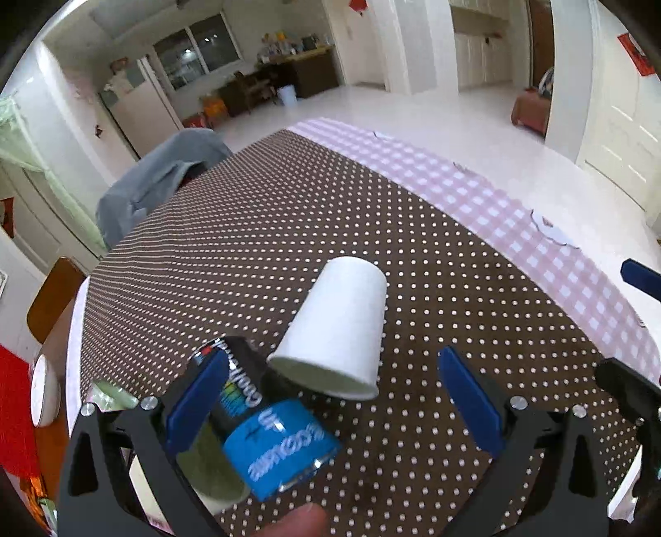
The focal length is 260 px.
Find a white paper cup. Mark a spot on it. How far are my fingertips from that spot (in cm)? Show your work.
Where the fingertips would meet: at (332, 342), depth ≈ 13.1 cm
White paper cup: at (329, 349), depth ≈ 12.9 cm
Forward = object depth - fingertip depth = 12.9 - 13.1 = -0.2 cm
Right of the fingertips ≈ -0.1 cm
Down from the fingertips ≈ 0.3 cm
Straight-line distance = √(forward² + right² + down²) = √((-0.2)² + (-0.1)² + 0.3²) = 0.4 cm
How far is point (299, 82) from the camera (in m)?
2.759
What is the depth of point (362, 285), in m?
0.163
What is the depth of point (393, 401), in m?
0.162
